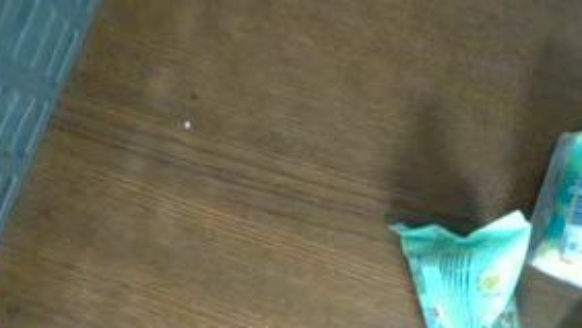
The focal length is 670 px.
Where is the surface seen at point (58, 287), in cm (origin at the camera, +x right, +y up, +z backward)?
(-12.1, -6.4, -36.5)

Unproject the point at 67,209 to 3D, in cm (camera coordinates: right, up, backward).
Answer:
(-11.8, -2.3, -36.7)

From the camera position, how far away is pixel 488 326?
1.054 feet

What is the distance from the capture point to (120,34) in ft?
1.220

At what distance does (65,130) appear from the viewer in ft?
1.210

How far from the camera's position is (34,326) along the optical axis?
364 mm

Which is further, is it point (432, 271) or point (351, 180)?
point (351, 180)

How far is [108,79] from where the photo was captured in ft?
1.215

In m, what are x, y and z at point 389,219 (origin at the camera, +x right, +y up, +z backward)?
(0.054, -0.030, -0.364)

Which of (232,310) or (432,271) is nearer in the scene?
(432,271)

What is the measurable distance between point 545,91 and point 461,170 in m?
0.066

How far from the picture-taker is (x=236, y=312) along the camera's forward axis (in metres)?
0.363

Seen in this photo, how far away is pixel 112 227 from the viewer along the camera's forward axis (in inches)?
14.41

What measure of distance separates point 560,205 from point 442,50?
0.105 m

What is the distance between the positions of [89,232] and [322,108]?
14.0cm

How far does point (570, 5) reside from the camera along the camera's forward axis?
14.56 inches

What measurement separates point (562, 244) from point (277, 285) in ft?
0.482

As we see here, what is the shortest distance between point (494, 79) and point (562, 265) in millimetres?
108

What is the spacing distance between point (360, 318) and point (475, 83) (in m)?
0.143

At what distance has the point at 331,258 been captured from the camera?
0.364m
